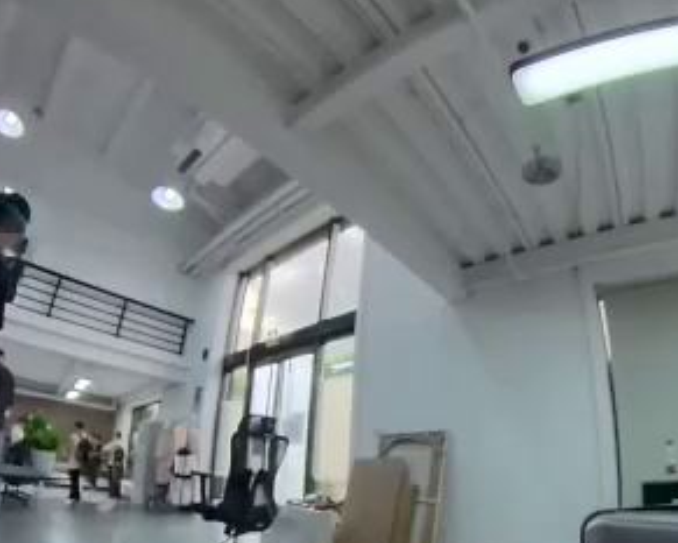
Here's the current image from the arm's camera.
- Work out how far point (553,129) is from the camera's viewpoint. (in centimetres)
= 175.9
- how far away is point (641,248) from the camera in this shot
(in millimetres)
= 2064
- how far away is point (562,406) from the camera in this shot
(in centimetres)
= 201.1
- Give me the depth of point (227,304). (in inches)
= 255.7
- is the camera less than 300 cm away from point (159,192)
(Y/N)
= N
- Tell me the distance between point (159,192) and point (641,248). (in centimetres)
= 642.4
